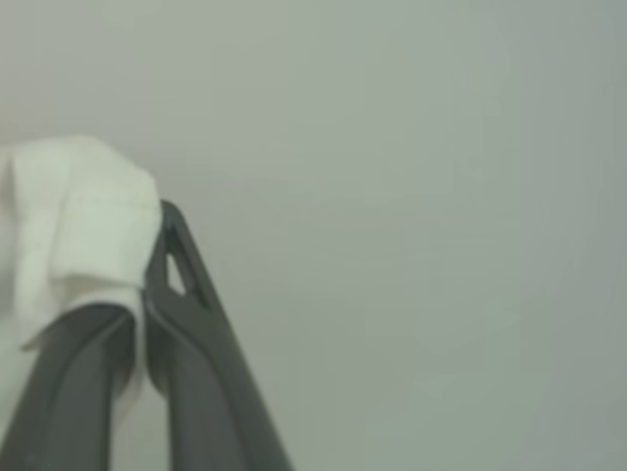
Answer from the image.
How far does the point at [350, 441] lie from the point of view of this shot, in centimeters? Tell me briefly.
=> The point at [350, 441] appears at a camera distance of 35.6 cm.
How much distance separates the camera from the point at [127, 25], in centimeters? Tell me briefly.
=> Along the camera's viewing axis, the point at [127, 25] is 25.5 cm out.
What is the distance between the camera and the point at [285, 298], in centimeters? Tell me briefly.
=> From where the picture was taken, the point at [285, 298] is about 34.2 cm away.
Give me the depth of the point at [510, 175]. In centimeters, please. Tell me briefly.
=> The point at [510, 175] sits 32.2 cm from the camera.
